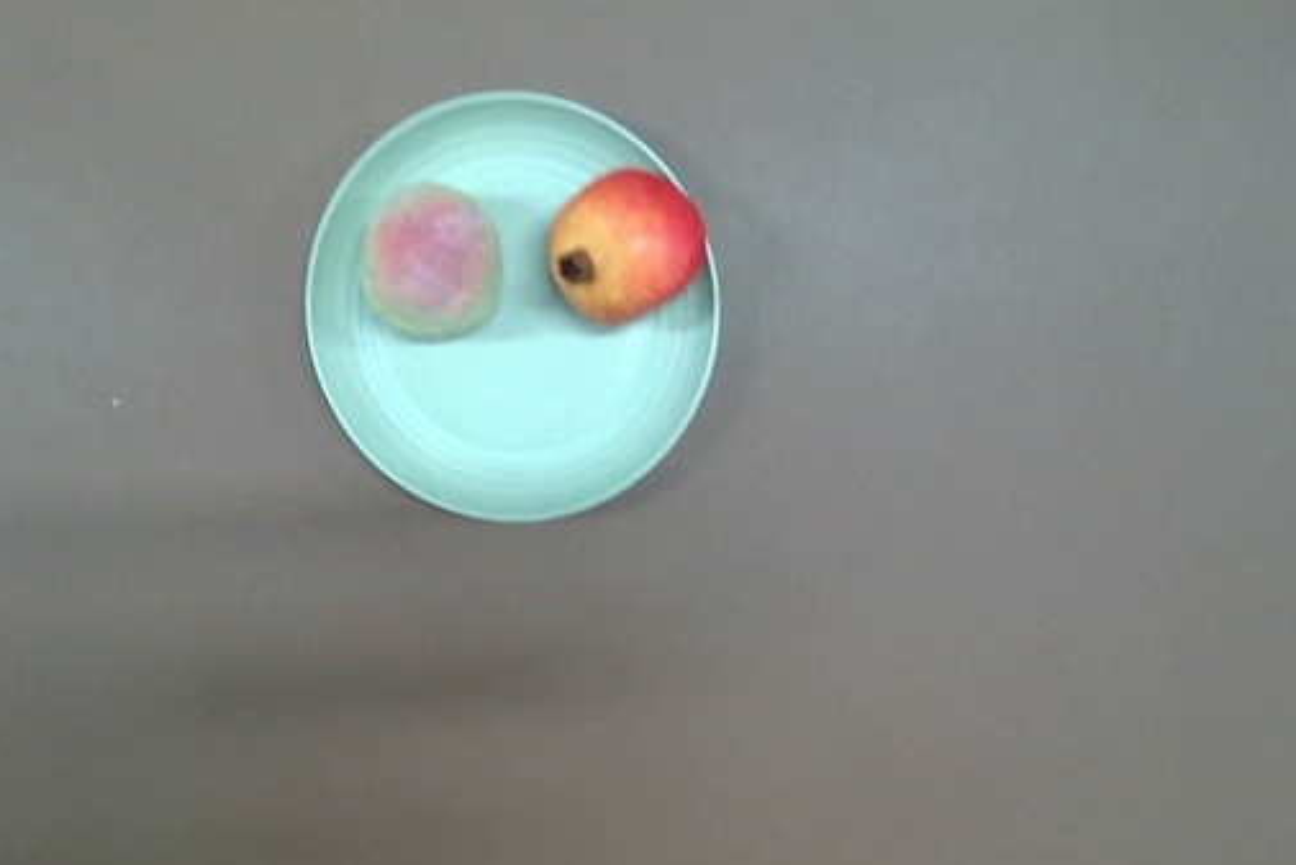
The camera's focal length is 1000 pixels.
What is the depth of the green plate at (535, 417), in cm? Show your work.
True size ≈ 22.7 cm
Edges: (511, 93), (511, 519)
Size in pixels = 519 − 93 = 426 px
Distance = focal length × true size ÷ size in pixels = 1000 × 22.7 ÷ 426 = 53.3 cm
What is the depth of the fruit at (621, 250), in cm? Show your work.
True size ≈ 7.8 cm
Edges: (569, 302), (682, 190)
Size in pixels = √((682 − 569)² + (302 − 190)²) = 159 px
Distance = focal length × true size ÷ size in pixels = 1000 × 7.8 ÷ 159 = 49.1 cm
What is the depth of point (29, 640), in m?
0.613
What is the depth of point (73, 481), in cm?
59.1
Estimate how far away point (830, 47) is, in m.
0.526
